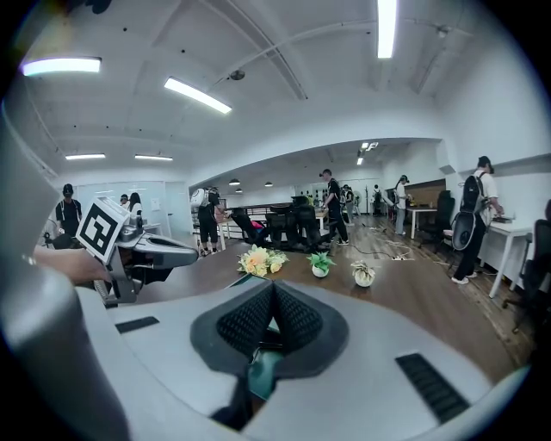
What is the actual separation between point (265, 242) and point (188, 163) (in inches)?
192.52

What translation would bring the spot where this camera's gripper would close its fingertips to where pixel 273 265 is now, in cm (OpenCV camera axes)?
(-0.8, 15.5, 44.0)

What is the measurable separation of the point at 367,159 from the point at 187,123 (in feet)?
20.798

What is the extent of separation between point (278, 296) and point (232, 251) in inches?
31.49

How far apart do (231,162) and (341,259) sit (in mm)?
3850

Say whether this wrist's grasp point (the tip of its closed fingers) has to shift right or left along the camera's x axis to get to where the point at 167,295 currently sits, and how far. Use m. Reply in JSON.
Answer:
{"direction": "left", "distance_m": 0.417}

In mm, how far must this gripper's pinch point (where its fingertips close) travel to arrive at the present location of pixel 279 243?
2053

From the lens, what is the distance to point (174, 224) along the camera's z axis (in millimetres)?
4407

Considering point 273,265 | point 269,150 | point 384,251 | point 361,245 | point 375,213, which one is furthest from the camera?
point 375,213

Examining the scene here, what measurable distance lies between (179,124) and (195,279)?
14.724 feet

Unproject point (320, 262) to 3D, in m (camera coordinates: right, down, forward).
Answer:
(0.162, 0.163, 0.451)

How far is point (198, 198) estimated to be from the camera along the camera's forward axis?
2279 millimetres

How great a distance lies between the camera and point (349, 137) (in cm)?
204.4

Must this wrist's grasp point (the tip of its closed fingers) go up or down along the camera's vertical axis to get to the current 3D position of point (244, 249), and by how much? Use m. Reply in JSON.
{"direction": "down", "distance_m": 0.162}

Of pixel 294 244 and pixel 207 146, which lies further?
pixel 207 146

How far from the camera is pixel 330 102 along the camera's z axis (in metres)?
2.030

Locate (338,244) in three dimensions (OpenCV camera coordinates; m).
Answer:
(1.393, 0.586, 2.722)

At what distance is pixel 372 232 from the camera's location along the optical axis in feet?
10.381

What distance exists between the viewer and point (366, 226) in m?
3.821

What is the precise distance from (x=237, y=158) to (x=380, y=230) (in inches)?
184.72

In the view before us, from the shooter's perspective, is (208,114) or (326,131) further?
(208,114)

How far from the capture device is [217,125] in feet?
10.578

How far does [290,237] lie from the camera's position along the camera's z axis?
210.3 centimetres

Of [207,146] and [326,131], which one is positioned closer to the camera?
[326,131]

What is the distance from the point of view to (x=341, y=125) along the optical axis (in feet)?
6.746

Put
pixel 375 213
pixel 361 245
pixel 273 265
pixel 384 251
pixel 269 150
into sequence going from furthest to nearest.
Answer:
pixel 375 213, pixel 269 150, pixel 361 245, pixel 384 251, pixel 273 265

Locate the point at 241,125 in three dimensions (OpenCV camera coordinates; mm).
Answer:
(-979, -2583, 3098)
